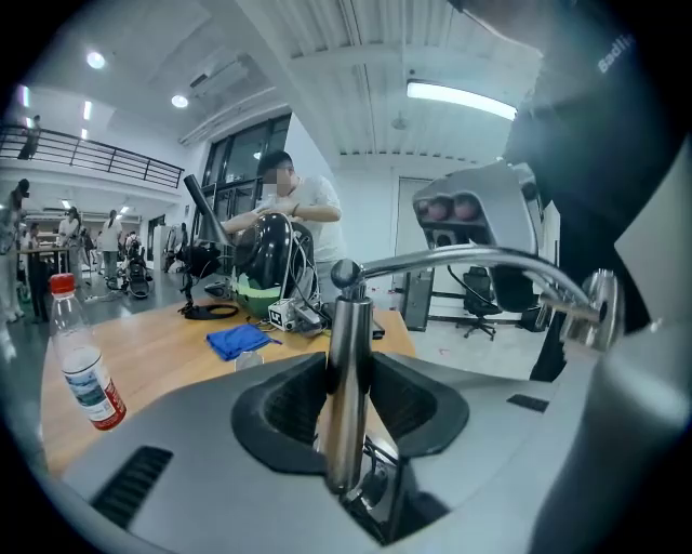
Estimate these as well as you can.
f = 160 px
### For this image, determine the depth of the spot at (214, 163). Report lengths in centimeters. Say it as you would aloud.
Three hundred thirty-four centimetres.

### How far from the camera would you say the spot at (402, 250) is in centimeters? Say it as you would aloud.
Two hundred eighty centimetres.

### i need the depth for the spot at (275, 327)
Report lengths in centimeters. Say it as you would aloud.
Fifty centimetres.

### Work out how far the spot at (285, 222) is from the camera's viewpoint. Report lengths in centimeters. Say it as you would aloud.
Fifty-eight centimetres.

